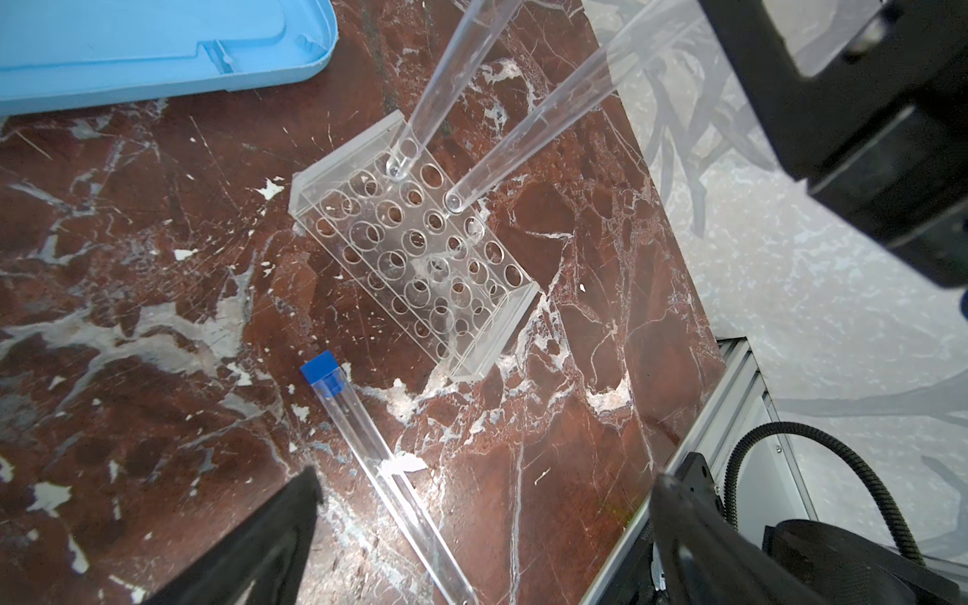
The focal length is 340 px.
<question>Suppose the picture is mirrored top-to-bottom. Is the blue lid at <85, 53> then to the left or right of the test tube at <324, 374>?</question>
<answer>left</answer>
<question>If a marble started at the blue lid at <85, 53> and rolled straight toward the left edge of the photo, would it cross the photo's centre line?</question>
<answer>no</answer>
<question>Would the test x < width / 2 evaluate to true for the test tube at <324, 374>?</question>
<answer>yes</answer>
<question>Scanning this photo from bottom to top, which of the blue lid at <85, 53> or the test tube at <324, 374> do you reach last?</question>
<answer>the blue lid</answer>
